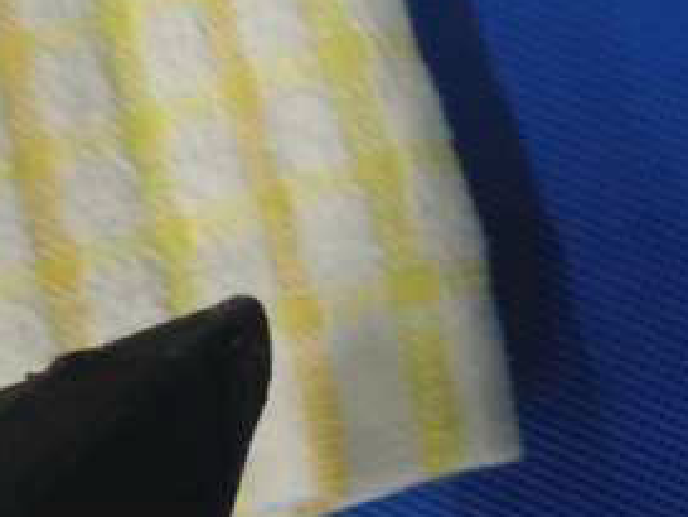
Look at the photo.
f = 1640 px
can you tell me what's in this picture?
a black gripper finger reaches over a white cloth with a yellow and orange checked pattern, lying on a textured blue surface.
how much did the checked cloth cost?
i can't tell what it cost from a photo.
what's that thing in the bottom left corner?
a black gripper finger
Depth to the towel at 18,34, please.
19.9 cm
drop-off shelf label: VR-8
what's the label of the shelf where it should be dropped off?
the drop-off shelf label is VR-8.
